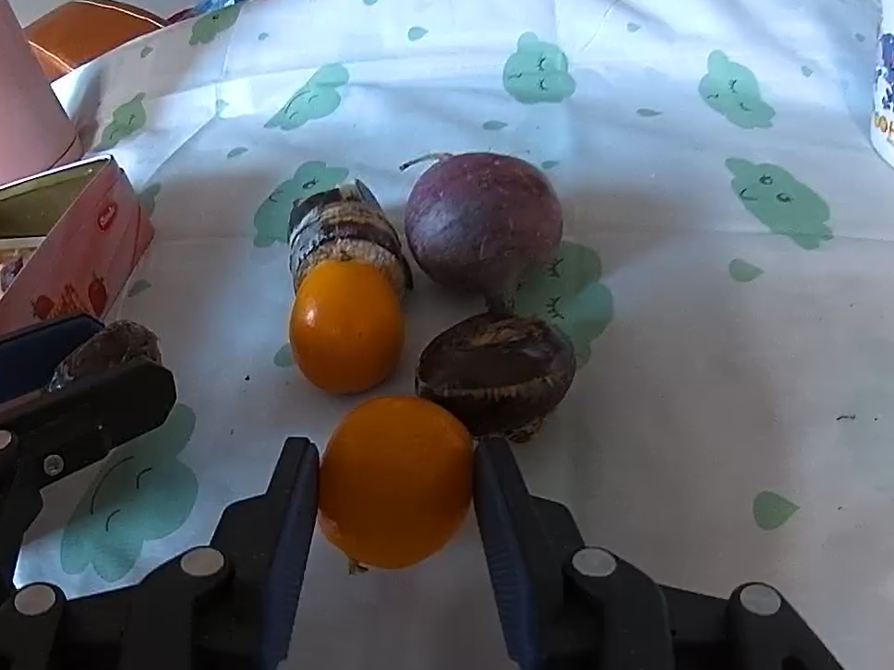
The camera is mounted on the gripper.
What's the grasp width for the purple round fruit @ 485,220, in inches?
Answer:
1.9 inches.
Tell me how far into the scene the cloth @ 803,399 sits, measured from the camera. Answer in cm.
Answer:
13.4 centimeters.
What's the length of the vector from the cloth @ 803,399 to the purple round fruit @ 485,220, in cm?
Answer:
11.2 centimeters.
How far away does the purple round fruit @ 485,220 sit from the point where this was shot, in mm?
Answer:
166 millimeters.
